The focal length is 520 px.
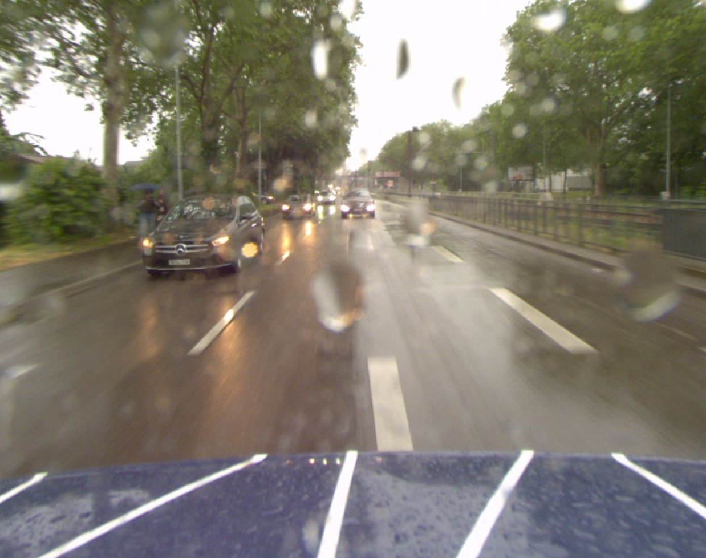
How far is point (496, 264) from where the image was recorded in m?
10.6

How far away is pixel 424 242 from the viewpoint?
14979 millimetres

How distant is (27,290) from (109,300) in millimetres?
1537

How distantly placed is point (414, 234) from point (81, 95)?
17974 mm

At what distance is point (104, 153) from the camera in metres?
15.7

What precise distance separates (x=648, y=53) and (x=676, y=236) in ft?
102

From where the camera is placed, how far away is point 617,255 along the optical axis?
1015 cm

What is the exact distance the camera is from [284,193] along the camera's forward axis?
6138 centimetres

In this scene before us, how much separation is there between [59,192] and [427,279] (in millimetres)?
9649

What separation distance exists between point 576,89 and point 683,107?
8.82 metres

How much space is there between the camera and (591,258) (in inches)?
402

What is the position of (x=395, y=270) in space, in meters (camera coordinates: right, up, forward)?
(0.83, 0.20, 10.38)

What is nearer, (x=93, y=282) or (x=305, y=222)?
(x=93, y=282)

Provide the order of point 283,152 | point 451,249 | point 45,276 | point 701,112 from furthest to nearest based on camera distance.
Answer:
1. point 283,152
2. point 701,112
3. point 451,249
4. point 45,276

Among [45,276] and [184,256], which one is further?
[45,276]

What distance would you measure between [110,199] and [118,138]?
1928mm

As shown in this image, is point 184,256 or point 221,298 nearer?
point 221,298

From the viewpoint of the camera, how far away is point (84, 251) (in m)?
13.2

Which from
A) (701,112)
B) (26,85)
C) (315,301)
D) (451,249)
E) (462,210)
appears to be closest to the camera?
(315,301)

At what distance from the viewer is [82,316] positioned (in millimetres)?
7618

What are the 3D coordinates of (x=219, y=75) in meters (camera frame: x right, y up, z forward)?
(-9.61, 14.54, 35.42)

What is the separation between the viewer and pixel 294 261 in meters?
12.4

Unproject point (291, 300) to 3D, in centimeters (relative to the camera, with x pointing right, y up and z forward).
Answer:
(-95, -29, 809)
